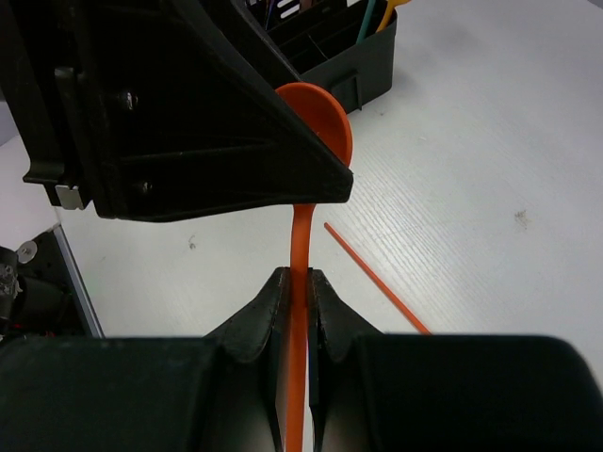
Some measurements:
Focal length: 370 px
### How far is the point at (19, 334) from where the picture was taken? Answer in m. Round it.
0.39 m.

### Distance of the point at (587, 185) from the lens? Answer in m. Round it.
0.37 m.

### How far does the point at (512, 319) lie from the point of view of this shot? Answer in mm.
338 mm.

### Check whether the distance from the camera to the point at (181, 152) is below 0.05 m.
No.

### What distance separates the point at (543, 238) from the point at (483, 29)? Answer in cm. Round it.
27 cm.

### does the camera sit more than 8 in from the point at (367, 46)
Yes.

